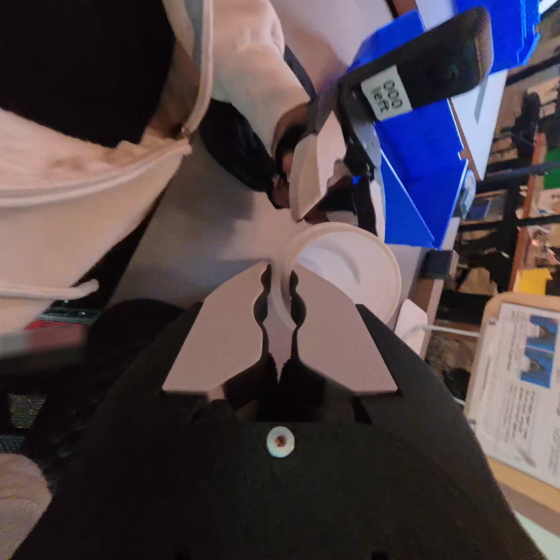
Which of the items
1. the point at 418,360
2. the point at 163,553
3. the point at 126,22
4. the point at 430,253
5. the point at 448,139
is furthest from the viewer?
the point at 430,253

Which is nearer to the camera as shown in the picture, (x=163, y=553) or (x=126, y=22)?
(x=163, y=553)

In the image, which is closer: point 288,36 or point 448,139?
point 288,36

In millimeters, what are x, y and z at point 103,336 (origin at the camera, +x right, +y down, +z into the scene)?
(-153, 49, 205)

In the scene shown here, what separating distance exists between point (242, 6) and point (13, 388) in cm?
41.2

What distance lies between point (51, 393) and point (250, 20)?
357mm

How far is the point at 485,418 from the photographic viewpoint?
42.7 cm

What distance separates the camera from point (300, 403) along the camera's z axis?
0.301 m

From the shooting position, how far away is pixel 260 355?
0.074m

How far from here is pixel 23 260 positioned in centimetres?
10.2

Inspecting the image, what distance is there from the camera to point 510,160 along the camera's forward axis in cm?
193.8

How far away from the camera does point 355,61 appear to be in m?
0.342

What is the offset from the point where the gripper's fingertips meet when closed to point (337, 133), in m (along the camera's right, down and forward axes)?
(0.042, -0.095, 0.021)

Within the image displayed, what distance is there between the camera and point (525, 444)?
1.289ft

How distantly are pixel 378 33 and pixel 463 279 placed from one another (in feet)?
9.384

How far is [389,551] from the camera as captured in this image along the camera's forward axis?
3.7cm

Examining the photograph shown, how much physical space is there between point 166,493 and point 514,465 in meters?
0.607

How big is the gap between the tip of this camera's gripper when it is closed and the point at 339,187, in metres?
0.121

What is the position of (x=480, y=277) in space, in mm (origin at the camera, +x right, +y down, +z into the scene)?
(2709, -33, 3169)

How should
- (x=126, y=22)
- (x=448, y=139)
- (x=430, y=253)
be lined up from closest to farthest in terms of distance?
(x=126, y=22) → (x=448, y=139) → (x=430, y=253)

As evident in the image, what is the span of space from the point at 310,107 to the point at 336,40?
34.6cm

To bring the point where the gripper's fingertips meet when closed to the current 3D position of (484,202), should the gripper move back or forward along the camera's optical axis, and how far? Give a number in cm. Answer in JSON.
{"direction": "forward", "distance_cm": 49.1}

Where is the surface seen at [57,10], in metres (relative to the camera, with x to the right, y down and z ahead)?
(-0.084, -0.101, 0.088)

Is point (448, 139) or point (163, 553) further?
point (448, 139)

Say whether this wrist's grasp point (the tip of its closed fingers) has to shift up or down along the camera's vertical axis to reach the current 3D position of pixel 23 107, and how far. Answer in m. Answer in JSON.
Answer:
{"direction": "up", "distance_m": 0.053}

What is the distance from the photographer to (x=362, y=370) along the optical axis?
0.070 meters

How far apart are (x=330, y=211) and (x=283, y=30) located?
0.287 metres
